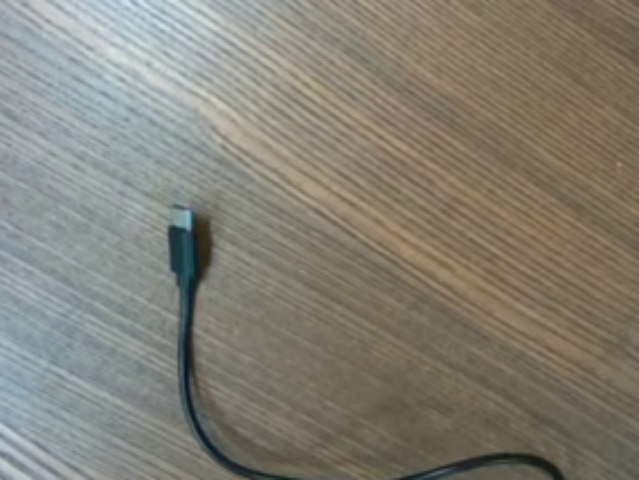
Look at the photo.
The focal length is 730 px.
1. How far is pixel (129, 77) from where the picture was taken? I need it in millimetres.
255
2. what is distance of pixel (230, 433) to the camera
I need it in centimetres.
26.0
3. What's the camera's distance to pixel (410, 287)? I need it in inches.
9.9
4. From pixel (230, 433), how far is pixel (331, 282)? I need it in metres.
0.065
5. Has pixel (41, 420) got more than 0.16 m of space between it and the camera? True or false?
true
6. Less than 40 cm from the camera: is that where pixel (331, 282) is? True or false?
true
